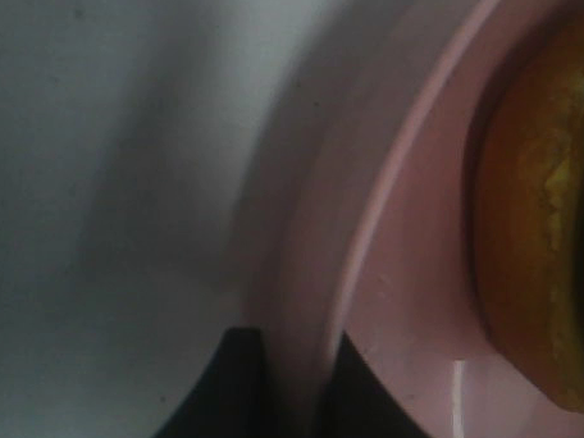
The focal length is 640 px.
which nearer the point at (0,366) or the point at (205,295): the point at (0,366)
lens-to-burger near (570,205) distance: 13.0 centimetres
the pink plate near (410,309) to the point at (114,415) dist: 6.7 centimetres
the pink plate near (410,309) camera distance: 14.3 centimetres
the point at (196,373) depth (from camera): 14.5 centimetres
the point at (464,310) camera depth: 15.4 centimetres
